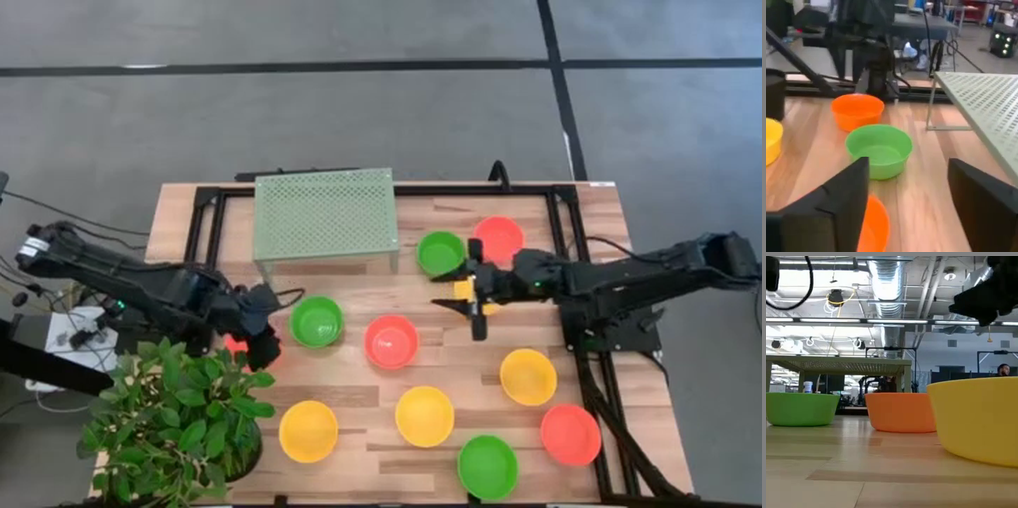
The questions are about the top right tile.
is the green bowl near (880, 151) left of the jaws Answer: yes
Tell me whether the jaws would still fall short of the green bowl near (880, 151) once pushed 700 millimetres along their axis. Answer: no
